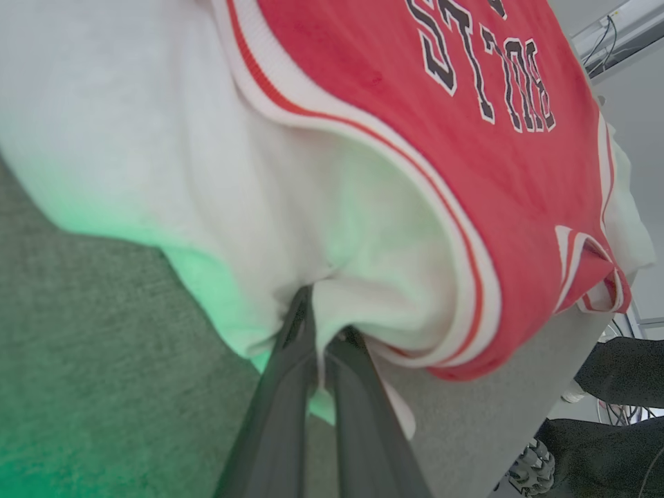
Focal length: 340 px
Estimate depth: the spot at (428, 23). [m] 0.147
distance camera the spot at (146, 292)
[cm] 7.4
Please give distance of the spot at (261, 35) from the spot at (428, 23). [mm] 97
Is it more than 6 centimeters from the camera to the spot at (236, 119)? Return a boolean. True
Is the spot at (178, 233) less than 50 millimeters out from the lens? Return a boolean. False
